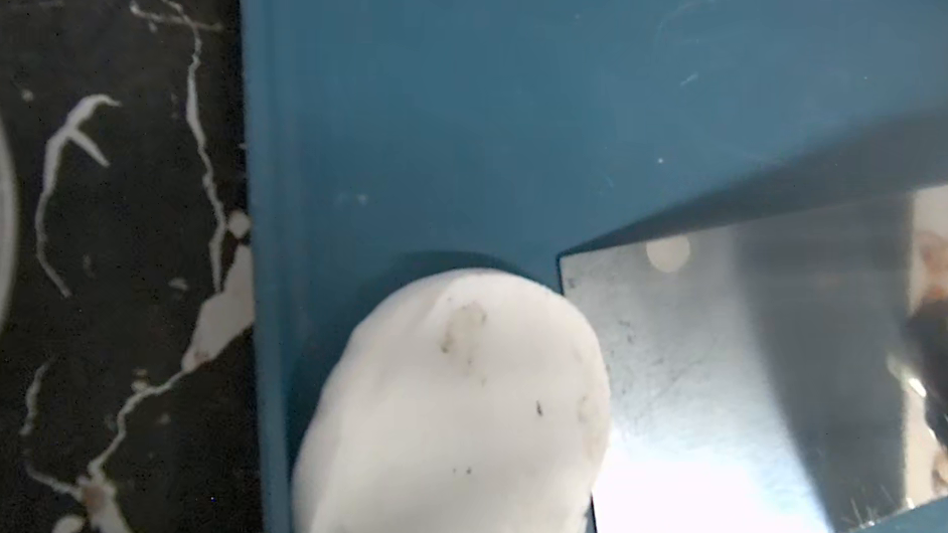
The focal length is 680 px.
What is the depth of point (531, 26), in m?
0.13
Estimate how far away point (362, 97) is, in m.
0.11
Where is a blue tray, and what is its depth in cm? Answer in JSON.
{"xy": [593, 13], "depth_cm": 14.2}
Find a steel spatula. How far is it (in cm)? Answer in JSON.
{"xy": [847, 357], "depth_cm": 16.9}
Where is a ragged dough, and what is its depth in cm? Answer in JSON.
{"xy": [459, 432], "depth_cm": 11.2}
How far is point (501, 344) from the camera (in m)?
0.12
